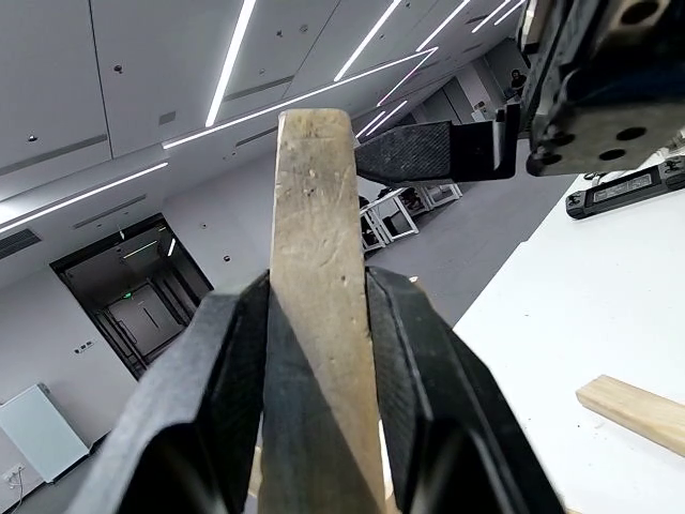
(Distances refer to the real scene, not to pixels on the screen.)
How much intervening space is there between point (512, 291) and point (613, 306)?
215mm

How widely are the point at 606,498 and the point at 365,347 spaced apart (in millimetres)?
339

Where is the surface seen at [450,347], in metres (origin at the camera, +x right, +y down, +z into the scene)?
(0.022, 0.016, 0.063)

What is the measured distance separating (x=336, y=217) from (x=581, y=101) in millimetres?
68

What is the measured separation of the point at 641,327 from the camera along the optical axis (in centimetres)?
41.5

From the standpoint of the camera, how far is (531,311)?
1.930ft

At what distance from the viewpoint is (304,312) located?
3.53 inches

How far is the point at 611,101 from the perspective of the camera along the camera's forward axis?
0.249 feet

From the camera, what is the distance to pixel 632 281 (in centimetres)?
50.3

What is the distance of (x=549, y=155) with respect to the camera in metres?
0.10

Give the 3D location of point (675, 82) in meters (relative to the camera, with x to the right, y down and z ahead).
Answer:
(0.078, -0.042, 0.072)

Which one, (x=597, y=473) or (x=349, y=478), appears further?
(x=597, y=473)

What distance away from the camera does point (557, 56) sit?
8.7 cm

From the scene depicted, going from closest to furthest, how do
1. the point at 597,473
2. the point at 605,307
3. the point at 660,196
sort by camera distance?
1. the point at 597,473
2. the point at 605,307
3. the point at 660,196

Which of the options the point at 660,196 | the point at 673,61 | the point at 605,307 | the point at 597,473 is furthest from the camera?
the point at 660,196

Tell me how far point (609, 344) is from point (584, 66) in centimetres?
47.8

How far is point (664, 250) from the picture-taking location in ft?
1.72

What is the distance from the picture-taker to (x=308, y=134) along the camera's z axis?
0.379ft

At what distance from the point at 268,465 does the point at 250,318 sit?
0.114 ft

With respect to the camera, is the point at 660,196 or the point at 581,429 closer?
the point at 581,429

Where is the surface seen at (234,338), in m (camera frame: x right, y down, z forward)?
(-0.020, 0.014, 0.065)

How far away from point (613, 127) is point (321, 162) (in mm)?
82

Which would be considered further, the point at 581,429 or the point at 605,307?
the point at 605,307
